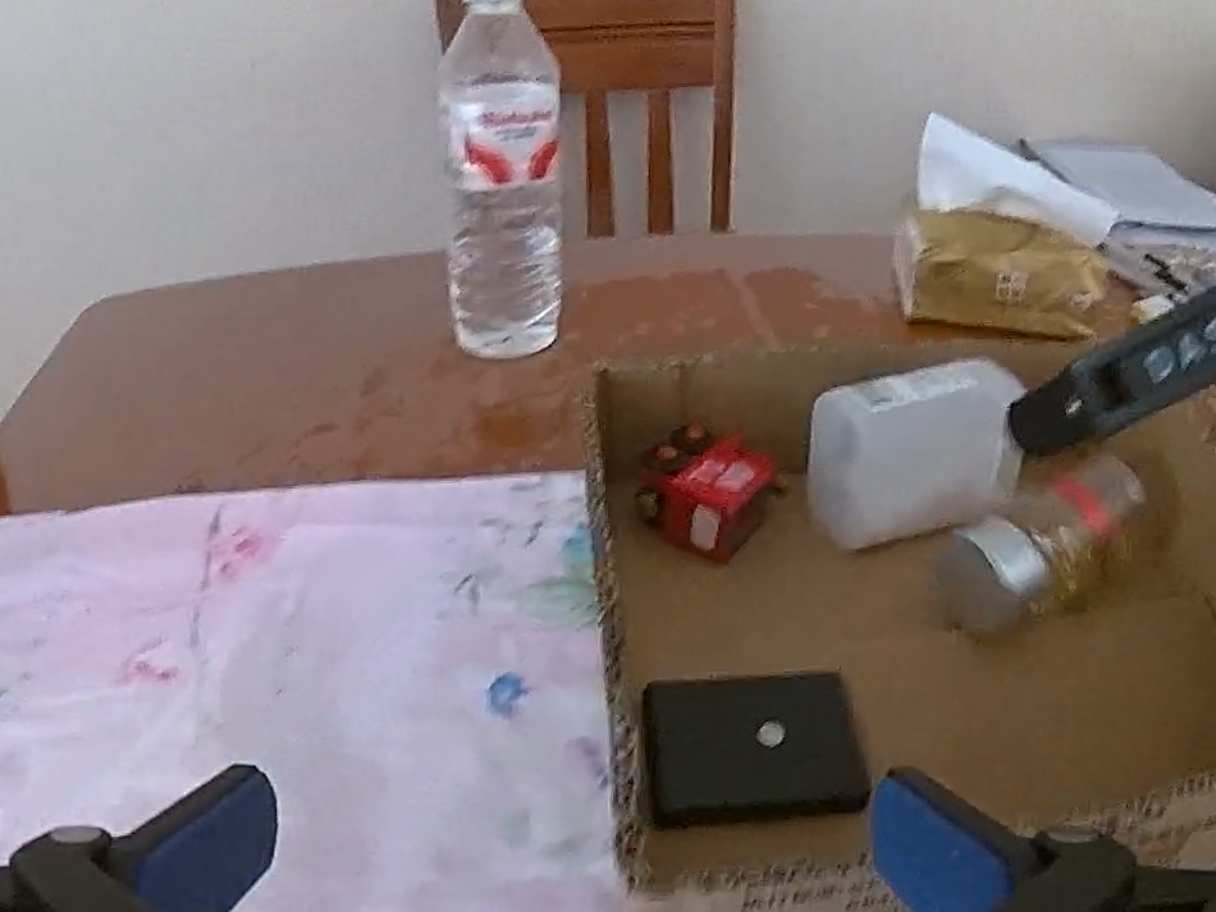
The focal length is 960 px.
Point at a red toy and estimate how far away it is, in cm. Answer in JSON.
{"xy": [702, 491], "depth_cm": 35.9}
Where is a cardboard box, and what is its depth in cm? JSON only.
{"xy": [1214, 705], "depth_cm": 29.3}
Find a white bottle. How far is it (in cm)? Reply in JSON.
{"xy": [908, 450], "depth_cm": 34.4}
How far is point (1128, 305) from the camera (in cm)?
59.0
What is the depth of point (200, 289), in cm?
64.9
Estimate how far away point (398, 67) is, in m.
1.132
